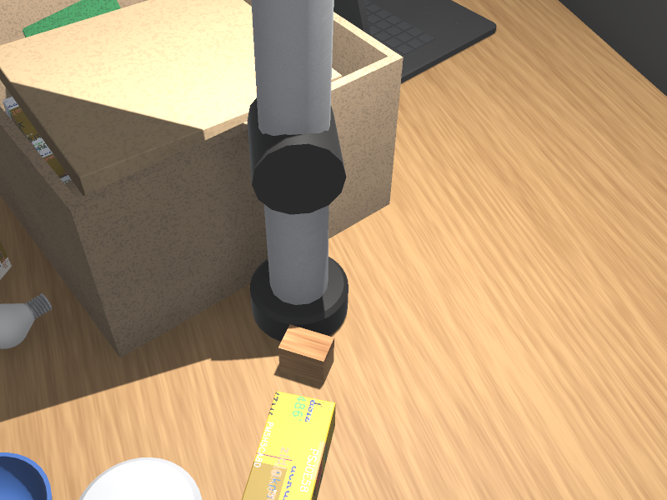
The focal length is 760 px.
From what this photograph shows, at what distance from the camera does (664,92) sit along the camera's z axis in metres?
0.89

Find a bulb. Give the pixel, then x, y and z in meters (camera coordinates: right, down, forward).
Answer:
(20,320), at (-0.256, 0.058, 0.621)

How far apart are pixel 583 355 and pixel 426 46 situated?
1.516 ft

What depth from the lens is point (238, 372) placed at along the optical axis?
623mm

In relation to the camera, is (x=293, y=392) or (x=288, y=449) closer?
(x=288, y=449)

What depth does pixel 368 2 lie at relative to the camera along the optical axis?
100.5 centimetres

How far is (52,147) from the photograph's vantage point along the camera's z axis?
0.60 meters

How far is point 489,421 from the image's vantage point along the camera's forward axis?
0.59m

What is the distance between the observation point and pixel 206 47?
0.68m

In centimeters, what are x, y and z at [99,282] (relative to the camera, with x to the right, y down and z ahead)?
(-17.4, 2.4, 56.3)

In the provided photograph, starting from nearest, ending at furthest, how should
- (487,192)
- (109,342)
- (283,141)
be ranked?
(283,141), (109,342), (487,192)

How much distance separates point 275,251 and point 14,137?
0.21 metres

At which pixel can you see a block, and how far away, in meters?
(306, 354), 0.596 meters

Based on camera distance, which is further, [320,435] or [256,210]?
[256,210]

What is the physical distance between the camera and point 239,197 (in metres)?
0.61

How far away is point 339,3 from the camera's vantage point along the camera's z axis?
798 mm

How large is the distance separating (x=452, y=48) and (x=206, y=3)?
0.33 meters

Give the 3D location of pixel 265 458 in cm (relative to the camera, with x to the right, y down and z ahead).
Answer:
(-4.8, 14.7, 53.2)

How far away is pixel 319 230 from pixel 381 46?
0.18 m
